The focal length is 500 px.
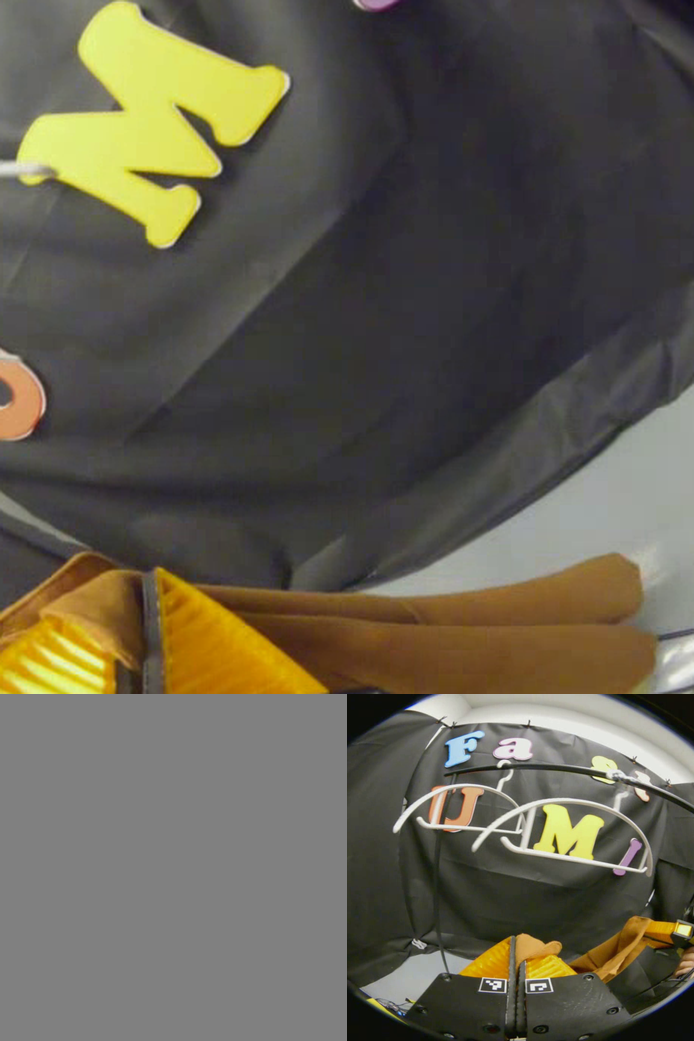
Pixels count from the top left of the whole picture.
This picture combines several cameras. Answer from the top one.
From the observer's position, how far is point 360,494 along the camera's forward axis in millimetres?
1136

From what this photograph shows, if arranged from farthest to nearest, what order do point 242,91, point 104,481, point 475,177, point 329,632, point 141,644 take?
point 104,481 > point 475,177 > point 242,91 > point 329,632 > point 141,644

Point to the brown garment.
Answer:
(472, 667)

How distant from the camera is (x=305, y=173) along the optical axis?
2.117 feet

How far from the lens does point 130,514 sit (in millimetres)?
1003

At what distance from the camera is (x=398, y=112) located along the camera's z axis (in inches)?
24.90

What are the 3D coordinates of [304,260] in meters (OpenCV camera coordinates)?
(-0.058, -0.144, 0.719)

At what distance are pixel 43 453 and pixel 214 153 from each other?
0.75 meters

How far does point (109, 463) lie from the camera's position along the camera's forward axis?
2.868 feet

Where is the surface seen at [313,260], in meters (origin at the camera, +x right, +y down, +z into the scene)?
(-0.044, -0.145, 0.725)

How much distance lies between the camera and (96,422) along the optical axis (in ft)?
2.66

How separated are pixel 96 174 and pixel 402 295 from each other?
0.52 m

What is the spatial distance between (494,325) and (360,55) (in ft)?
1.87

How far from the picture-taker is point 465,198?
0.74 m

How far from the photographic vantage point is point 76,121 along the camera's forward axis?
0.52 m

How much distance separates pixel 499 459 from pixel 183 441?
77.8 centimetres

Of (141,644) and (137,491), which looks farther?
(137,491)

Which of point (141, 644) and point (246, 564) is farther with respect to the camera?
point (246, 564)
